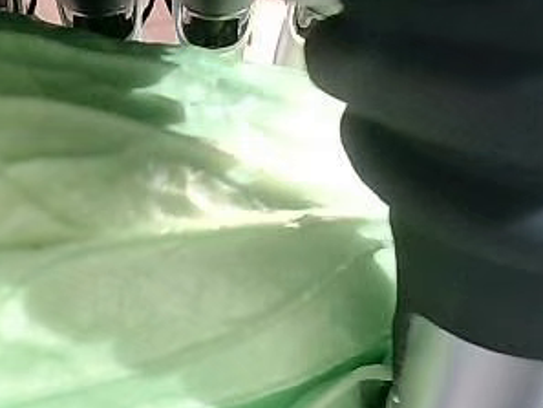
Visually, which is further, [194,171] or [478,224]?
[194,171]

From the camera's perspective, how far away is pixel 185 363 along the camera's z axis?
88mm

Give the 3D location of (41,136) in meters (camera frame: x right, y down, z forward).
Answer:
(-0.035, -0.011, 0.085)

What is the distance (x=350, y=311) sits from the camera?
10.5 cm

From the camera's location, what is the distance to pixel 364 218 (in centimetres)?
11.0

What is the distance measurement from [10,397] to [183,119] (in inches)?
2.27

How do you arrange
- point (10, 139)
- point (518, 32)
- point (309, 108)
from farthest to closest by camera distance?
point (309, 108) > point (10, 139) > point (518, 32)

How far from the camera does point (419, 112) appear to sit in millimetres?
66

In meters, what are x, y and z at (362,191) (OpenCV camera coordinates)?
(0.017, -0.002, 0.115)

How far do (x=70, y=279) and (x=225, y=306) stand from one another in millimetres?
26

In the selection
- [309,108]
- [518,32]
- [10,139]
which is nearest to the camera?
[518,32]

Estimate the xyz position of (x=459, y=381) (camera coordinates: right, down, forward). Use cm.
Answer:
(2.6, 2.5, 8.5)

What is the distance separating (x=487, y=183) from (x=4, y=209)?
61 millimetres

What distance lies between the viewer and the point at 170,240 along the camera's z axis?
3.55 inches

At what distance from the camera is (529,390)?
0.083m

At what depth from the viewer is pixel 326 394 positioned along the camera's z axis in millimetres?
103

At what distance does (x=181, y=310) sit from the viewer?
0.290 feet

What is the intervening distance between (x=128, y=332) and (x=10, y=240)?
0.88 inches

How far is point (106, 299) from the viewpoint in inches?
3.25

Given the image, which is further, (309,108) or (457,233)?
(309,108)

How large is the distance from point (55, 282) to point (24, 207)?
0.012 metres

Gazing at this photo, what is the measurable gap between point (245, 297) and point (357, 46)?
0.145ft

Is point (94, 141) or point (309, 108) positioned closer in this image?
point (94, 141)
